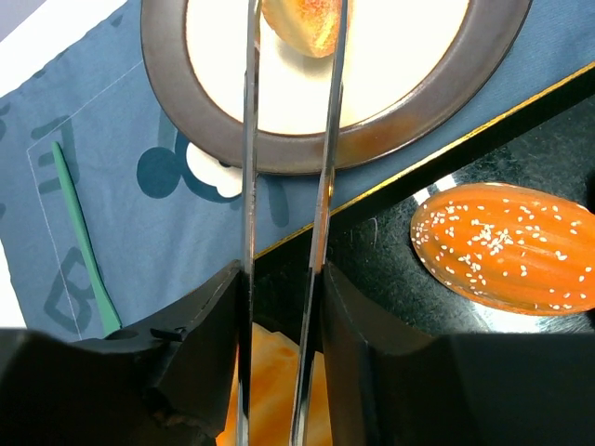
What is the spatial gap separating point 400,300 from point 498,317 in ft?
0.16

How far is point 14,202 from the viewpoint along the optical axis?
29.3cm

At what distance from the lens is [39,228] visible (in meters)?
0.28

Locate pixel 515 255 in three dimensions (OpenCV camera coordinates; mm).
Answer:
(83, 10, 138)

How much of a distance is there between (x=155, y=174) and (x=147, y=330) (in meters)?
0.19

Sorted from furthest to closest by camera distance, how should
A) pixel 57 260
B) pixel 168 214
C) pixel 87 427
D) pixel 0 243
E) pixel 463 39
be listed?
pixel 0 243, pixel 57 260, pixel 168 214, pixel 463 39, pixel 87 427

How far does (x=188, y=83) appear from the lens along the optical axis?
0.746 ft

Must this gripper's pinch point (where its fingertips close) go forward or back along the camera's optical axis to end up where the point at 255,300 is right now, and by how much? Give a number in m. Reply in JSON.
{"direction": "forward", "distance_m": 0.067}

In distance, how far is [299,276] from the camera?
0.21 m

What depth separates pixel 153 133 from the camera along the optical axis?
0.25 m

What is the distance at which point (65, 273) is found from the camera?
0.27m

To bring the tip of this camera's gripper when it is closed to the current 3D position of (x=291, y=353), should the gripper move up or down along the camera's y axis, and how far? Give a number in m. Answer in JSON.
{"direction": "down", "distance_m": 0.047}

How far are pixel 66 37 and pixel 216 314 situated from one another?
0.31m

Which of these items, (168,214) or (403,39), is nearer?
(403,39)

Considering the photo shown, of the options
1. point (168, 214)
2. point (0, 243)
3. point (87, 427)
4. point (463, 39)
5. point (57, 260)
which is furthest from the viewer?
point (0, 243)

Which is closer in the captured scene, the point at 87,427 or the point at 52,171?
the point at 87,427

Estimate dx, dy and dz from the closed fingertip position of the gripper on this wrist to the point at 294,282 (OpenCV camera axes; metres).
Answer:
(0.004, 0.015, 0.062)

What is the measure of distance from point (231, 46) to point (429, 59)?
12.0 centimetres

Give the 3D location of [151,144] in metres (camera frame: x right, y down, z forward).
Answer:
(-0.102, -0.059, 0.253)

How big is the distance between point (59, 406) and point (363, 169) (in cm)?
18.0

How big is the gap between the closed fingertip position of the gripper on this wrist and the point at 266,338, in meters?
0.06

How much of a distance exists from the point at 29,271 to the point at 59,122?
4.72 inches

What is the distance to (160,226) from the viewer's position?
0.24 metres

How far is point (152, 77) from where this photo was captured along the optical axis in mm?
227

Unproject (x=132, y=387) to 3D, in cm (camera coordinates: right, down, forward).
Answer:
(-2.4, 2.3, 5.2)

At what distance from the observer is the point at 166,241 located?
241 millimetres
